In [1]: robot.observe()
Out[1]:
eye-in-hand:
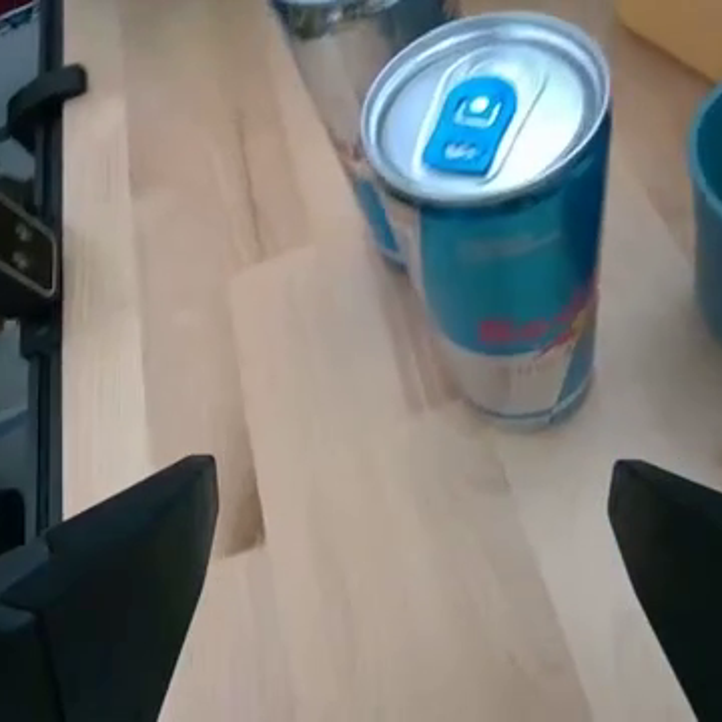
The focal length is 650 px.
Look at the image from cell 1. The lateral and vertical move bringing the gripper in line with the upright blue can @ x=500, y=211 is 2cm to the right and 4cm up.
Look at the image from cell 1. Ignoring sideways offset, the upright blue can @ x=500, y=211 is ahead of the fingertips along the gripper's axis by 4cm.
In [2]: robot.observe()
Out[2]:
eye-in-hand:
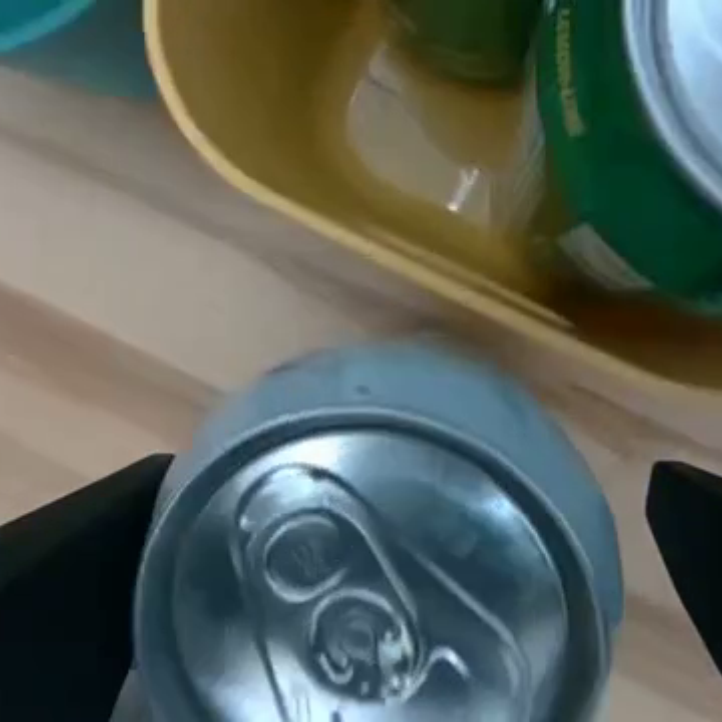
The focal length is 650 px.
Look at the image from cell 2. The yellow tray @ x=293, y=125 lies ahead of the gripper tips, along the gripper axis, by 8cm.
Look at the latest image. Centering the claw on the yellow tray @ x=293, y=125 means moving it 3cm to the left and 5cm up.
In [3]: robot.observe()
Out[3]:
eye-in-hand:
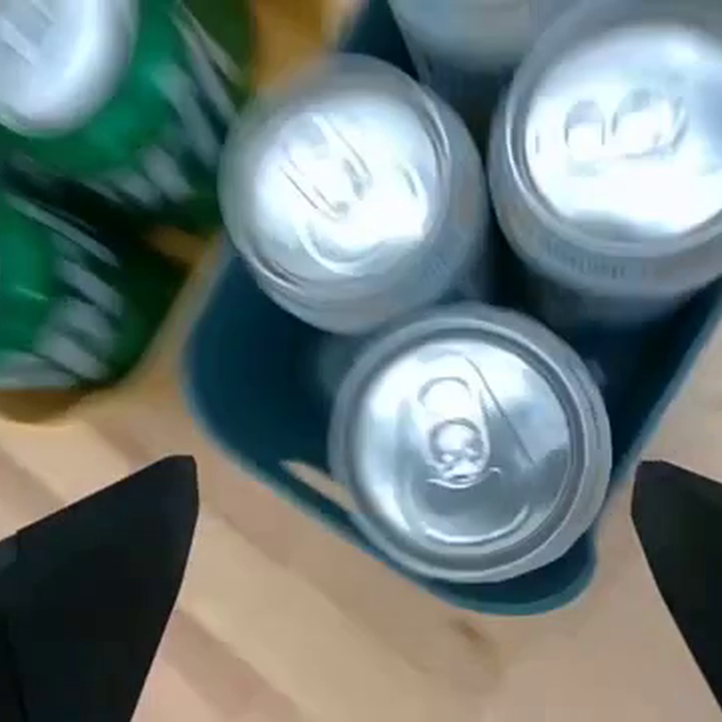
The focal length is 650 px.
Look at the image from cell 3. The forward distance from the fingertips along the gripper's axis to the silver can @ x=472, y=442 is 3cm.
